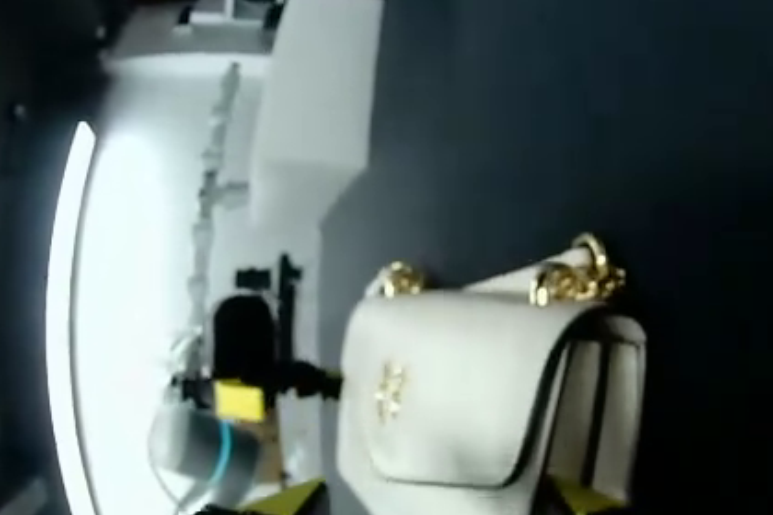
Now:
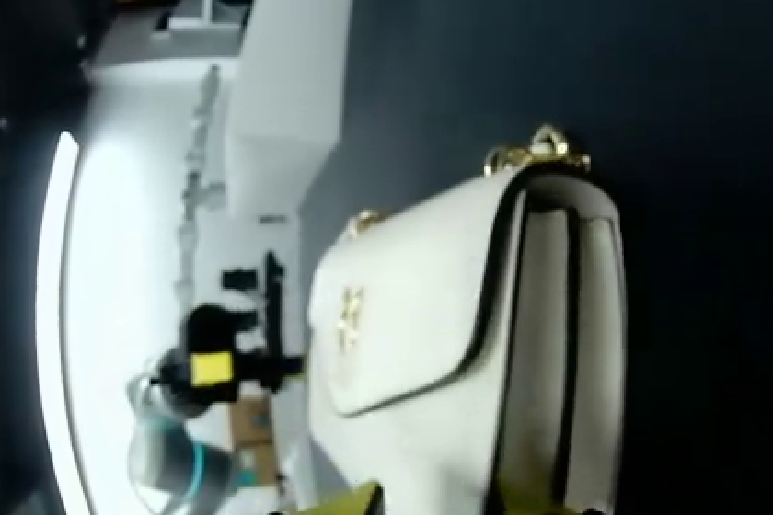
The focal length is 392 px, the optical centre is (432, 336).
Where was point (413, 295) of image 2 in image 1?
[458, 401]
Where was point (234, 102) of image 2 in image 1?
[261, 120]
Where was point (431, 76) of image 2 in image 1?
[467, 130]
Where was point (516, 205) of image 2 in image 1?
[562, 353]
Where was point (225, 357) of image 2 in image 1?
[255, 393]
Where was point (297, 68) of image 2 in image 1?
[324, 90]
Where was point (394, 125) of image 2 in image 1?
[426, 171]
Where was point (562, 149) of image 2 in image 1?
[602, 265]
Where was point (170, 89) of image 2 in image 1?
[189, 83]
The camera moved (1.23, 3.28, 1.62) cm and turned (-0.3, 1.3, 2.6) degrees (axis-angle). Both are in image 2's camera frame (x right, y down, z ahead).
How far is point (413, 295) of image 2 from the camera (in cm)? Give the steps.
Match in image 1: (458, 401)
Lens distortion: small
With the camera's turn undone = (458, 401) rotated by (0.3, -1.3, -2.6) degrees = (452, 398)
Shift in y = 398 - 295 = 103 px
Pixels from centre = 398 - 336 = 62 px
Depth = (focal length × move down - pixels from centre × move ahead) / shift = (392 × 3.28 - 62 × 1.62) / 103 = (1285.76 - 100.44) / 103 = 1185.32 / 103 = 11.5 cm
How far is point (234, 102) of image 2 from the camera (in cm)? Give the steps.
Match in image 1: (261, 120)
Lens distortion: too large to triangulate
Depth by eye ≈ 36.6 cm
